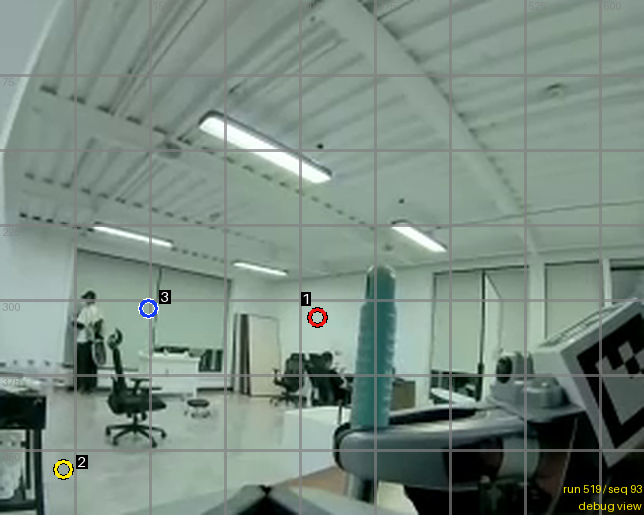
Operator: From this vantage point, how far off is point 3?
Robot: Point 3 has a depth from the camera of 4.86 m.
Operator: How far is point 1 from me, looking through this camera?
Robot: In camera coordinates, point 1 has a depth of 5.33 m.
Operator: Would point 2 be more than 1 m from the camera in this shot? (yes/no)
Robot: Yes
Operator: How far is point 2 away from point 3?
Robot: The distance from point 2 to point 3 is 3.18 m.
